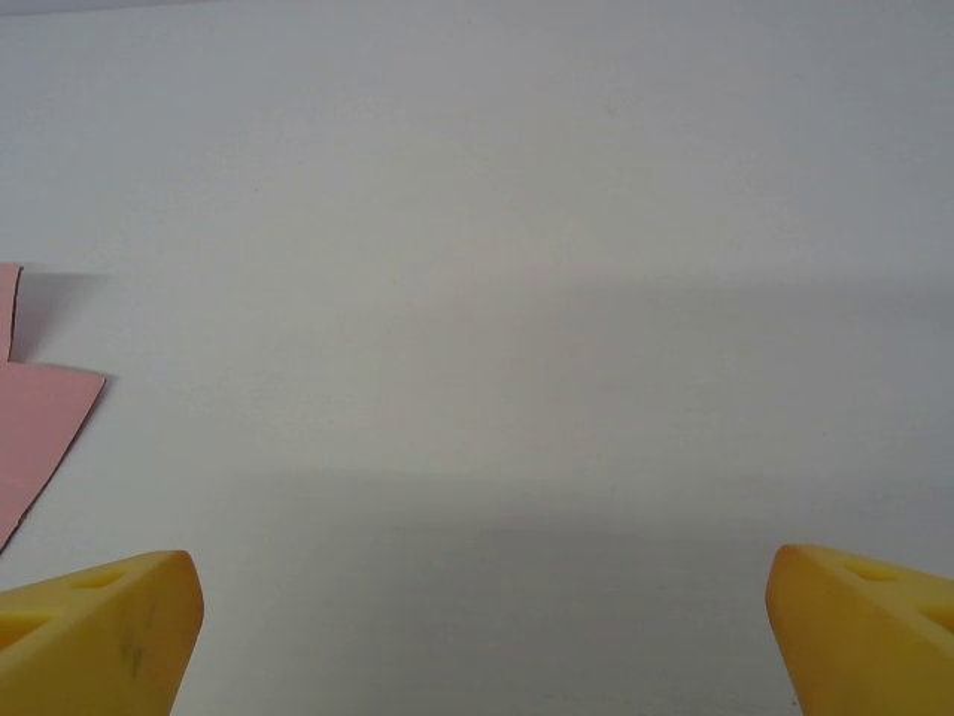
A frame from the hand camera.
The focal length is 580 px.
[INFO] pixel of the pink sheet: (38, 425)
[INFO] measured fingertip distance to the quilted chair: No quilted chair visible.
